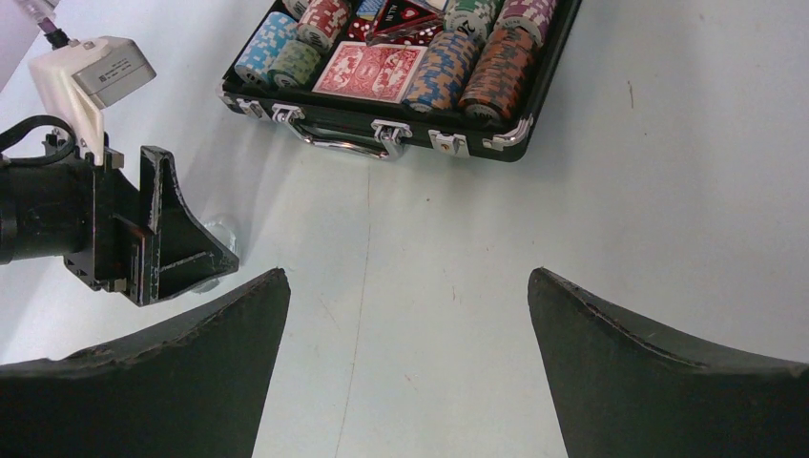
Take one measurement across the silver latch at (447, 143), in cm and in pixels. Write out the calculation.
Actual size ≈ 2.7 cm
Opposite edges: (430, 141), (468, 147)
Size in the image = √((468 − 430)² + (147 − 141)²) = 38 px
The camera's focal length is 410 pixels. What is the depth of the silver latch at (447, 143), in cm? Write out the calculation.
Distance from the camera = focal length × actual size ÷ size in the image = 410 × 2.7 ÷ 38 = 29.1 cm
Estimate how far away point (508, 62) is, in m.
0.282
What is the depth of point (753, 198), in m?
0.245
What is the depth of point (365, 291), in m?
0.300
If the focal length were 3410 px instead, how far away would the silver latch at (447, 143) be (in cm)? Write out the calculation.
Distance from the camera = focal length × actual size ÷ size in the image = 3410 × 2.7 ÷ 38 = 242.3 cm
